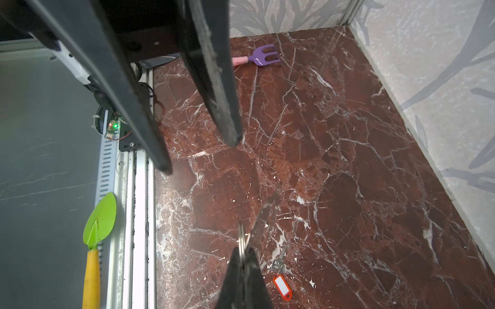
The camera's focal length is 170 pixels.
In image terms, is the red tag left of the end effector?
Answer: no
Please tell me if, in the camera image, the end effector must shift up or down to be aimed at the red tag.
Answer: down
With 32 centimeters more along my pointing direction, would I still be short of the red tag?
Answer: no
